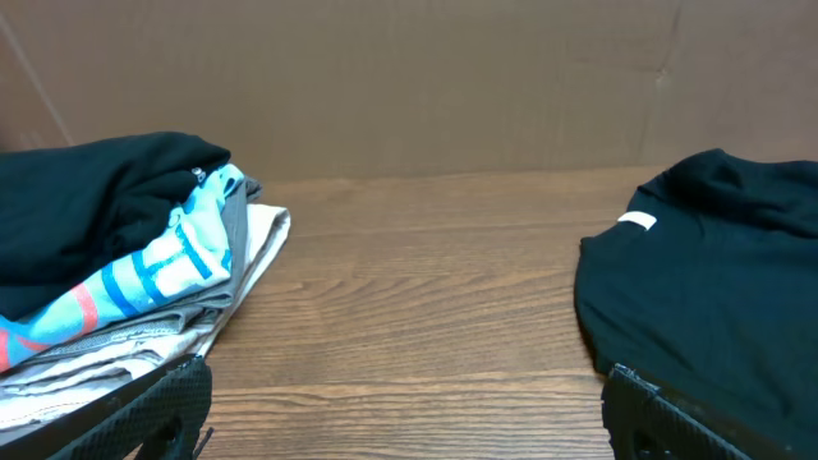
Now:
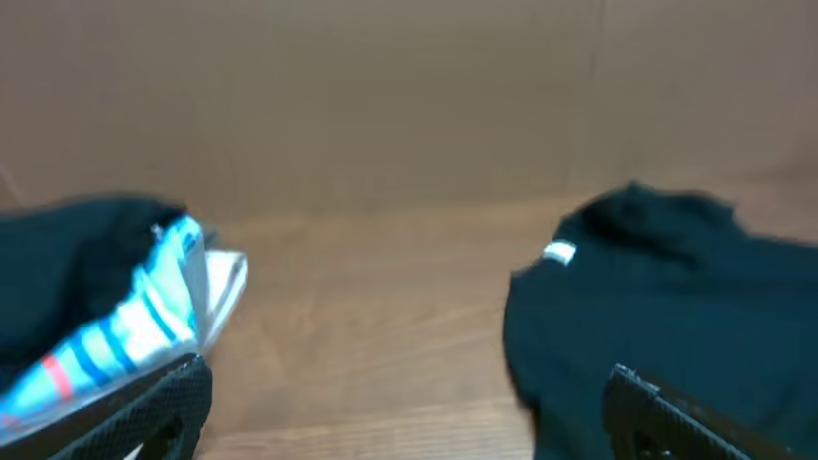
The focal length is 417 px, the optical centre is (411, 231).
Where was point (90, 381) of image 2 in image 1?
[117, 314]
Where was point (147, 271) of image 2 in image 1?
[185, 210]
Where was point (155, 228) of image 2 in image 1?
[196, 170]
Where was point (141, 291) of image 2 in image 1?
[176, 227]
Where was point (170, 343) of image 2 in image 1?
[203, 281]
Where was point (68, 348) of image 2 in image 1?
[98, 276]
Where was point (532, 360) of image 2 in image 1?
[611, 330]
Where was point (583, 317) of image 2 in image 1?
[671, 288]
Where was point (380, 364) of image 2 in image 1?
[431, 325]
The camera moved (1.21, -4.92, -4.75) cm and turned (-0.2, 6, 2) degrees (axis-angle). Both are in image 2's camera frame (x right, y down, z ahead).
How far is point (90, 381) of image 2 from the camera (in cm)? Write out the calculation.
Same point in image 1: (117, 314)
Lens distortion: small
With the camera's turn undone = (117, 314) rotated by (0.2, -6, -2) degrees = (50, 331)
Shift in y = 331 − 381 = -50 px
Pixels from centre = 331 − 231 = 100 px
Depth = (focal length × move down − pixels from centre × move ahead) / shift = (417 × (-4.92) − 100 × (-4.75)) / (-50) = (-2051.64 − (-475)) / (-50) = -1576.64 / (-50) = 31.5 cm
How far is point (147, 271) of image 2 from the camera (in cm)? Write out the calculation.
Same point in image 1: (185, 210)
Lens distortion: small
With the camera's turn undone = (185, 210) rotated by (0.2, -6, -2) degrees = (124, 216)
Shift in y = 216 − 271 = -55 px
Pixels from centre = 216 − 231 = -15 px
Depth = (focal length × move down − pixels from centre × move ahead) / shift = (417 × (-4.92) − (-15) × (-4.75)) / (-55) = (-2051.64 − 71.25) / (-55) = -2122.89 / (-55) = 38.6 cm
